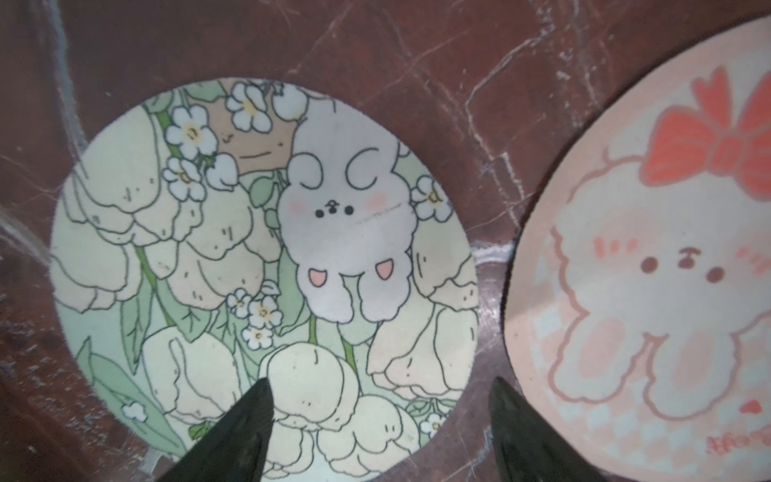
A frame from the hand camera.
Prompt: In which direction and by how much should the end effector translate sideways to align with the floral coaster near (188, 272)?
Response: Left by 8.0cm

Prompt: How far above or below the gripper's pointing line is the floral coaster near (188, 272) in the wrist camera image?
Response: Up by 2.6cm

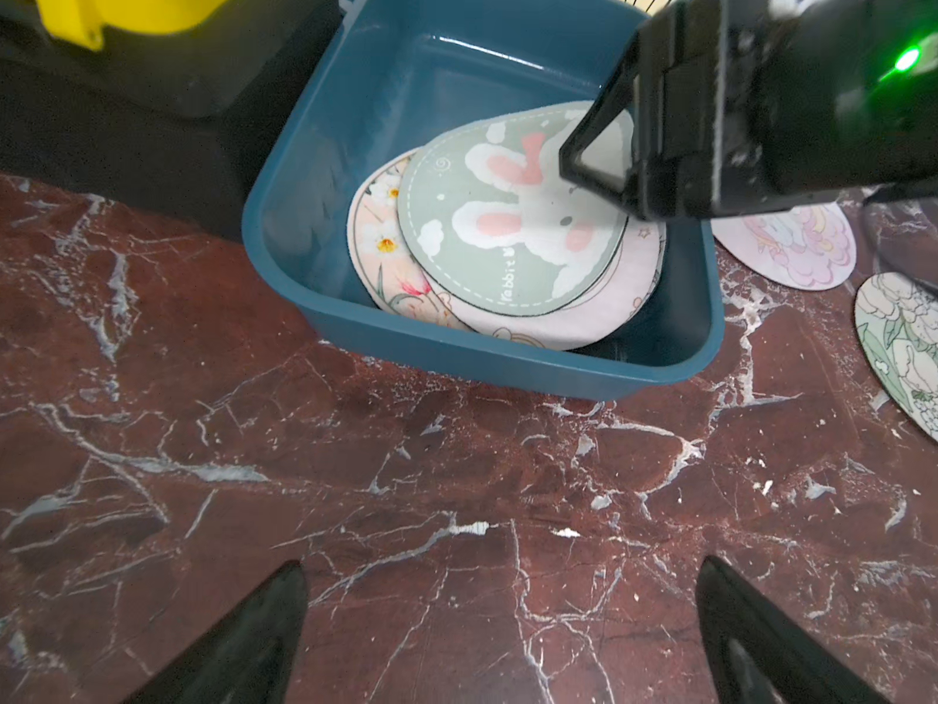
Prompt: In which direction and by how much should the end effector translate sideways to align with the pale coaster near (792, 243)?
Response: Right by 27.4cm

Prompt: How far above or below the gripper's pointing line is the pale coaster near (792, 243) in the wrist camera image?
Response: Up by 0.5cm

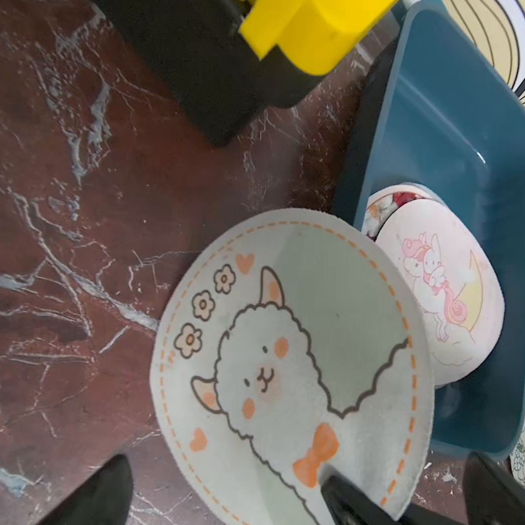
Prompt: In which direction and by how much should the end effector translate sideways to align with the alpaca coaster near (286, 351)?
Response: Left by 0.6cm

